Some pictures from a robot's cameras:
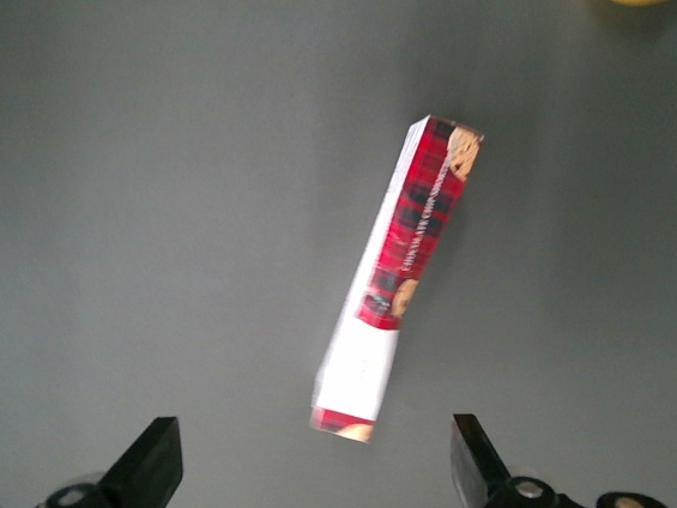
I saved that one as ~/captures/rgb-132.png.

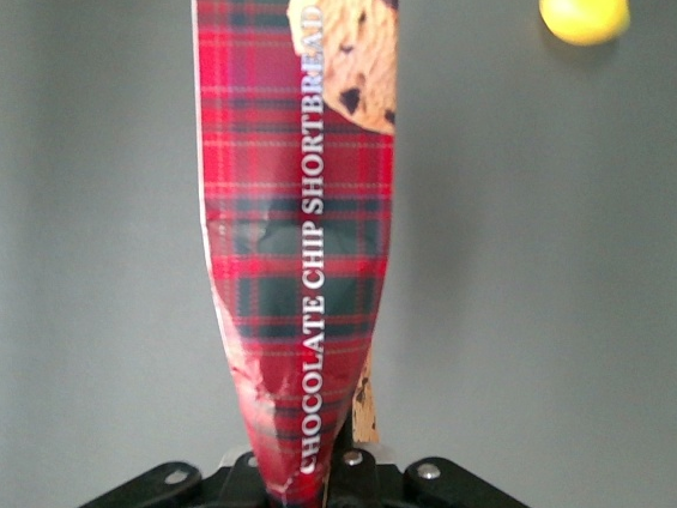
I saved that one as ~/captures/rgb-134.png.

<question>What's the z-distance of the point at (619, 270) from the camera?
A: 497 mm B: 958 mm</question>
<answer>A</answer>
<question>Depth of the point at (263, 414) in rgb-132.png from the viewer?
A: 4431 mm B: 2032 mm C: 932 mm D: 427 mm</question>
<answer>D</answer>
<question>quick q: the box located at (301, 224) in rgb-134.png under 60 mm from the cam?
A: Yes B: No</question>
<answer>B</answer>
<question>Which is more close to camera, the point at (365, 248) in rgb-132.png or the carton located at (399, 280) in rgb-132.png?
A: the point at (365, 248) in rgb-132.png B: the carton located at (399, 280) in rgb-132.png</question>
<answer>B</answer>
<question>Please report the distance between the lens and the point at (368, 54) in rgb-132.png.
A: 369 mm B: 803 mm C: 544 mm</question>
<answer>A</answer>
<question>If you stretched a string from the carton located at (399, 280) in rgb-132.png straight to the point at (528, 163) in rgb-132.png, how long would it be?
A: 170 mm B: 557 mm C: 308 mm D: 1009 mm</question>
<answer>A</answer>
